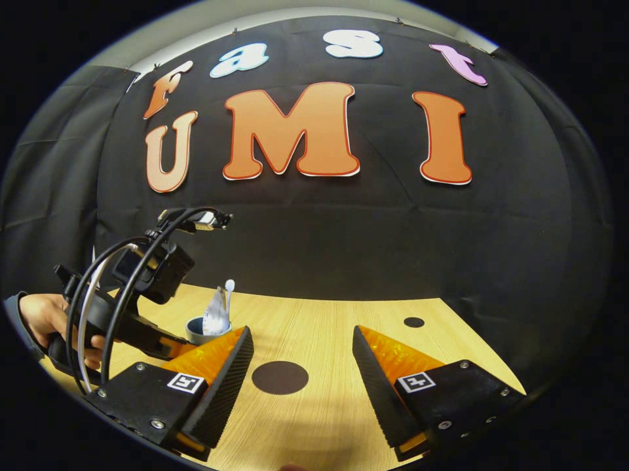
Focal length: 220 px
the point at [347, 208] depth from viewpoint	53.7 cm.
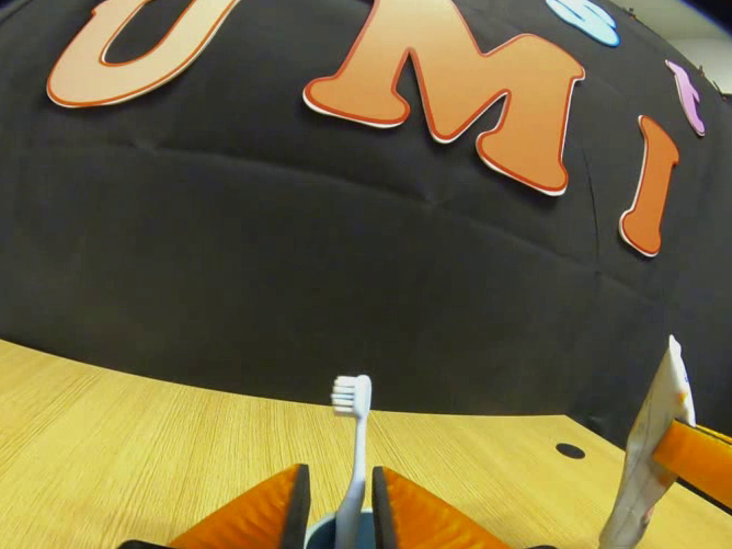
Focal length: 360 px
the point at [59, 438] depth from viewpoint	19.6 cm.
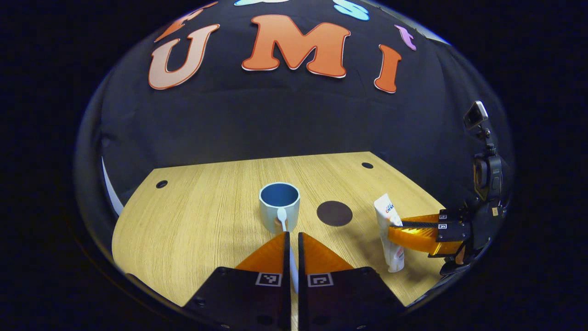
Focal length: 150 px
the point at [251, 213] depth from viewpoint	36.4 cm.
